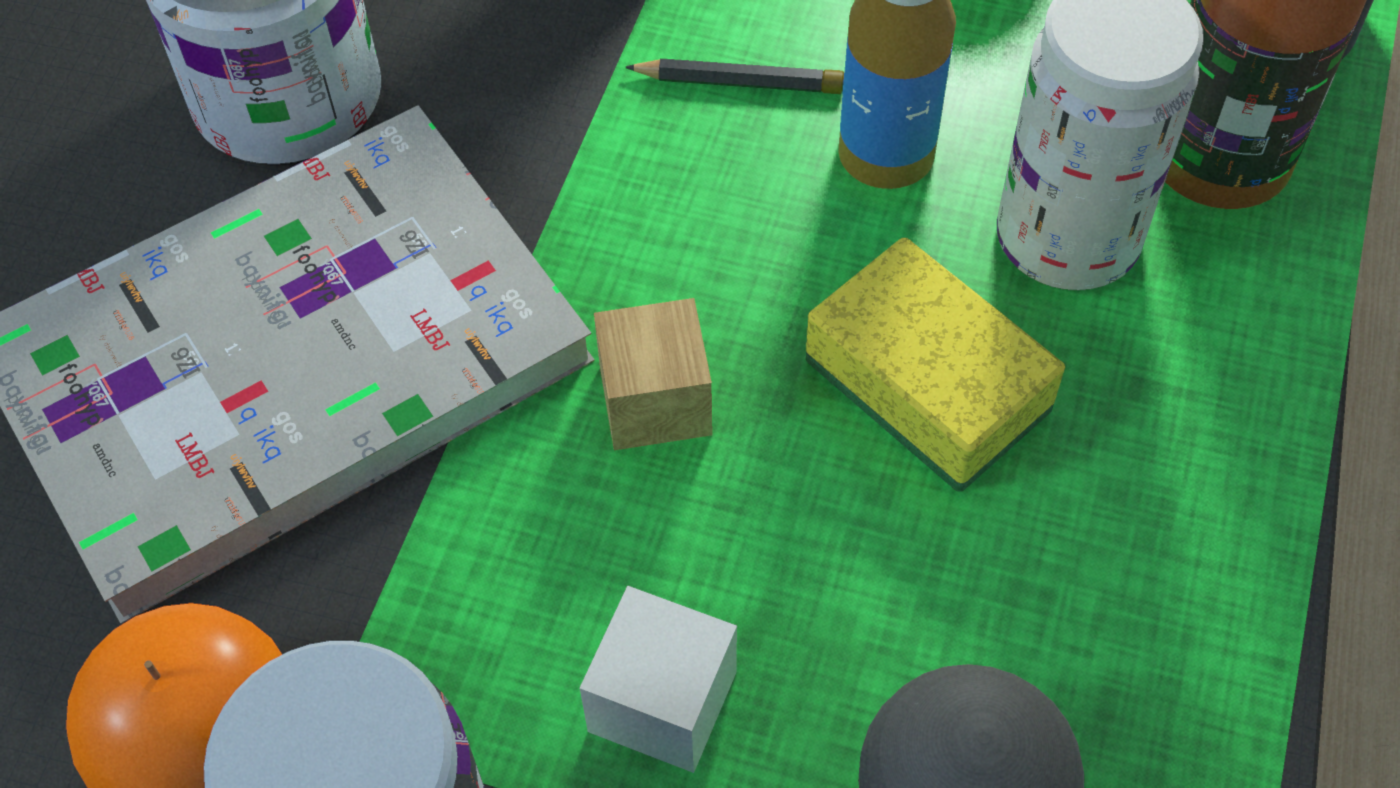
the cube at (660, 678) z-depth:
61.0 cm.
nearest pick (the pencil at (743, 75), the jar at (1096, 136)):
The jar.
sensor-to-point at (417, 7) distance:
82.9 cm.
the point at (1396, 115) camera distance:
181.4 cm.
the point at (999, 140)-to-point at (1383, 709) depth gap:
70.1 cm.
